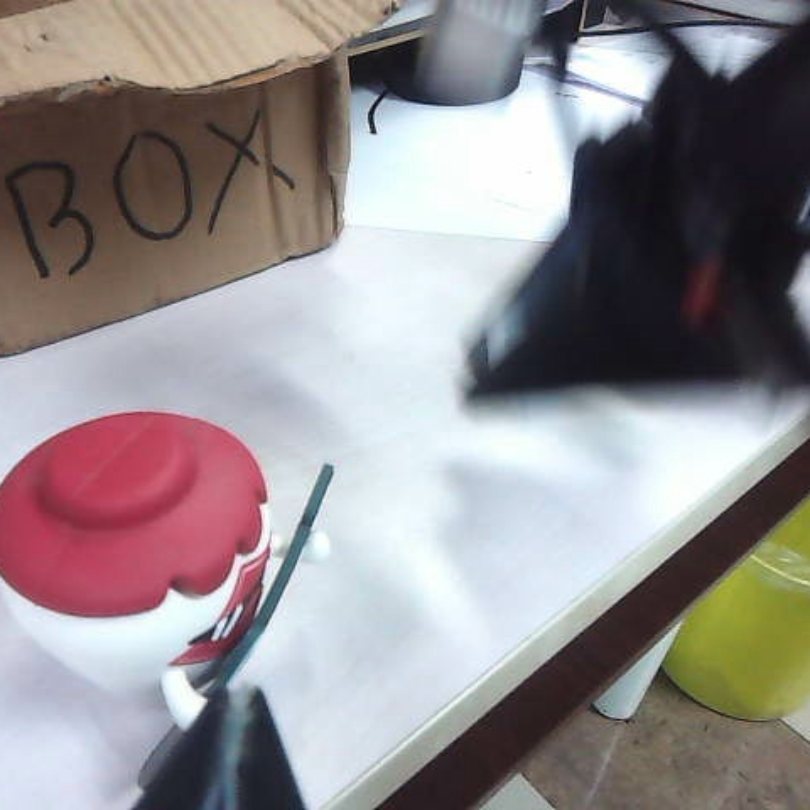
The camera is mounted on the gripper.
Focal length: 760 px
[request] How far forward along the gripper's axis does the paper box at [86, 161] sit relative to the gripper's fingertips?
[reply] 24.5 centimetres
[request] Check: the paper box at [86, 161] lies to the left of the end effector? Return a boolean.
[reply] True
